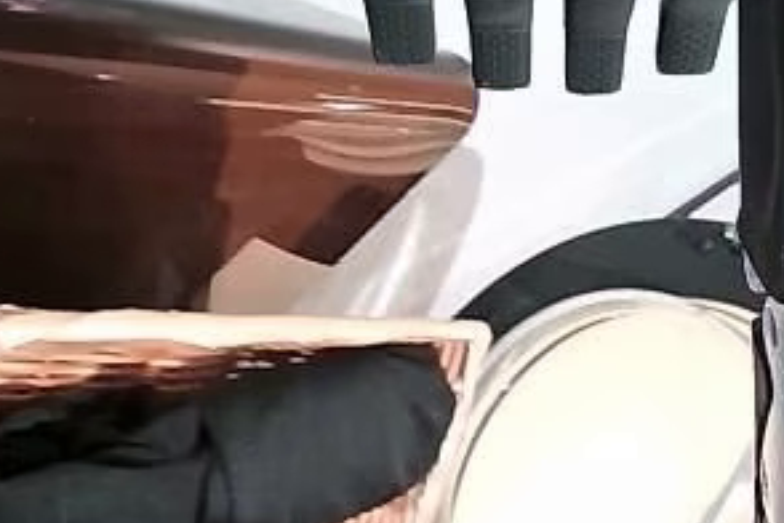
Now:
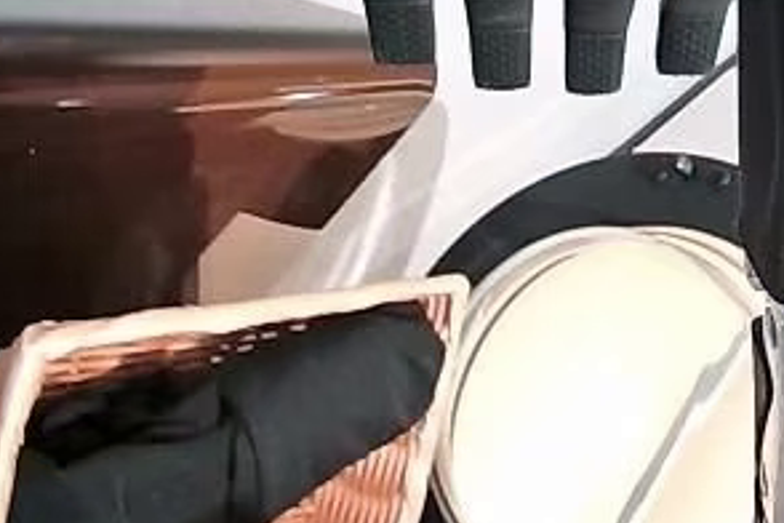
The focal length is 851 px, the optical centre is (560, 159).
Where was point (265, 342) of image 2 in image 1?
[259, 371]
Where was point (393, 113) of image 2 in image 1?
[423, 143]
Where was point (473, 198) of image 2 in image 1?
[502, 253]
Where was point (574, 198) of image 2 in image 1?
[610, 260]
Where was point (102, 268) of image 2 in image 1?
[99, 271]
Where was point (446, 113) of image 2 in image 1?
[480, 160]
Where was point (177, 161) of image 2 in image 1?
[188, 161]
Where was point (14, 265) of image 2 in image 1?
[2, 253]
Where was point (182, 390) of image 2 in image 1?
[156, 410]
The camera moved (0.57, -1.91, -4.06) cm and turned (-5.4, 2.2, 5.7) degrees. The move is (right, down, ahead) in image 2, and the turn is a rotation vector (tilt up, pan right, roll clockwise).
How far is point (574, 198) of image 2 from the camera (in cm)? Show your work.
In image 1: (610, 260)
Lens distortion: small
Without the rotation = (610, 260) rotated by (5.4, -2.2, -5.7) degrees = (583, 176)
Disparity in y = 176 - 198 = -22 px
Pixels from centre = 176 - 159 = 17 px
Depth = (focal length * move down - pixels from centre * move ahead) / disparity = (851 * (-1.91) - 17 * (-4.06)) / (-22) = (-1625.41 - (-69.02)) / (-22) = -1556.39 / (-22) = 70.7 cm
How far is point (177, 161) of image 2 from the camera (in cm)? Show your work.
In image 1: (188, 161)
Lens distortion: small
Without the rotation = (188, 161) rotated by (5.4, -2.2, -5.7) degrees = (146, 119)
Disparity in y = 119 - 161 = -42 px
Pixels from centre = 119 - 159 = -40 px
Depth = (focal length * move down - pixels from centre * move ahead) / disparity = (851 * (-1.91) - (-40) * (-4.06)) / (-42) = (-1625.41 - 162.4) / (-42) = -1787.81 / (-42) = 42.6 cm
